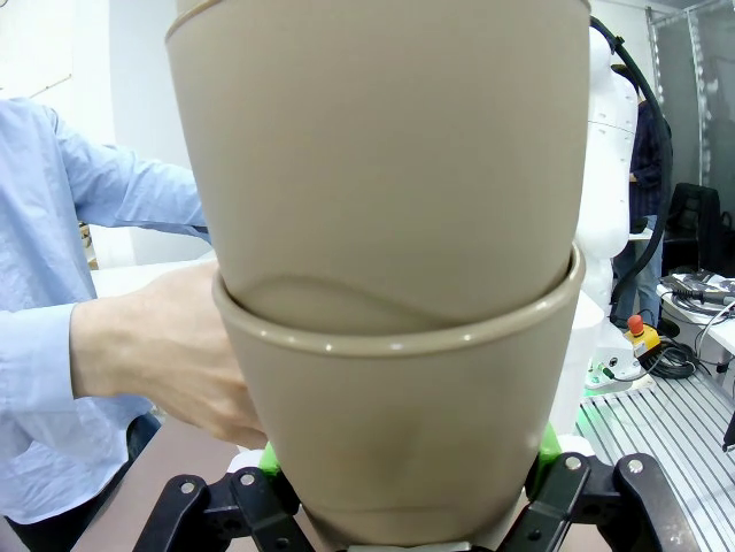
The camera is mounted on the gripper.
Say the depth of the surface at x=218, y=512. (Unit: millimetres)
approx. 86 mm
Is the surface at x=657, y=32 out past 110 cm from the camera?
yes
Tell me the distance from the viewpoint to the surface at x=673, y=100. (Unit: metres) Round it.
approx. 2.49 m
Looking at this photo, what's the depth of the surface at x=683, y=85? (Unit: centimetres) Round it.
approx. 233 cm
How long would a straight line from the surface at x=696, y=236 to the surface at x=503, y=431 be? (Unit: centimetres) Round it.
approx. 288 cm
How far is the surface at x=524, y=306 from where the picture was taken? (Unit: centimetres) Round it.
approx. 7 cm
